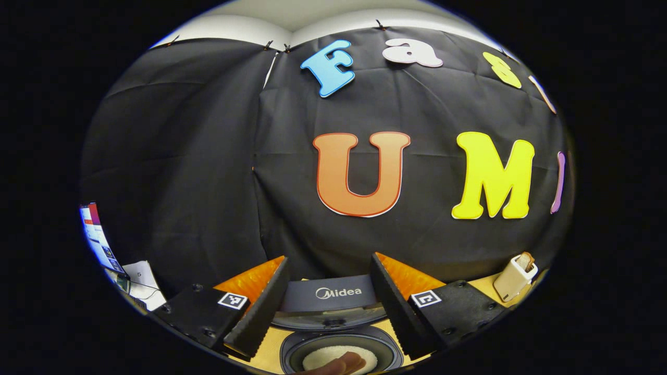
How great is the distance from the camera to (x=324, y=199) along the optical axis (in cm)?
51.4

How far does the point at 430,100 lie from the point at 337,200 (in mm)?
459

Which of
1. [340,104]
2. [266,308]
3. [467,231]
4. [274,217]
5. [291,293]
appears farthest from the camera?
[274,217]

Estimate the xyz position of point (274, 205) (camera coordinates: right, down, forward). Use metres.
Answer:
(-0.221, 0.069, 0.589)

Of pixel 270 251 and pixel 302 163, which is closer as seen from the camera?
pixel 302 163

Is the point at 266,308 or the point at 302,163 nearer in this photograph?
the point at 266,308

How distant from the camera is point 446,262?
389mm

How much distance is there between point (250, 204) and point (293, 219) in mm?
200

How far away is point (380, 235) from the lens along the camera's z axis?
1.524 ft

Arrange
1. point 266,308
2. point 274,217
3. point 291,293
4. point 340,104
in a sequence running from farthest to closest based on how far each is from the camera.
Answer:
point 274,217 → point 340,104 → point 291,293 → point 266,308

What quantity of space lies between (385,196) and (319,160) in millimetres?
240

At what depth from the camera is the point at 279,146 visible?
0.559m

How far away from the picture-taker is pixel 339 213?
0.500 m

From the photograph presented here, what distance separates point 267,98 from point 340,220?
2.076 ft

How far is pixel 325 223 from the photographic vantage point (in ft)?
1.695

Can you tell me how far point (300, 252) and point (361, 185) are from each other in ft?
1.252

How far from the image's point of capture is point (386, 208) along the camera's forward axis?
45.4 cm

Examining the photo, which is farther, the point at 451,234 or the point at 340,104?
the point at 340,104

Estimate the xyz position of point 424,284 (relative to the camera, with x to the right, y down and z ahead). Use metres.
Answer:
(0.059, 0.070, 0.077)

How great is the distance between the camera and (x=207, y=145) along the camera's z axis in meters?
0.458

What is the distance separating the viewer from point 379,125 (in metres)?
0.451

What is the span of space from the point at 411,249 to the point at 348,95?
0.601 m

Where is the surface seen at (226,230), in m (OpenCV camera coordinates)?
(-0.415, 0.182, 0.530)
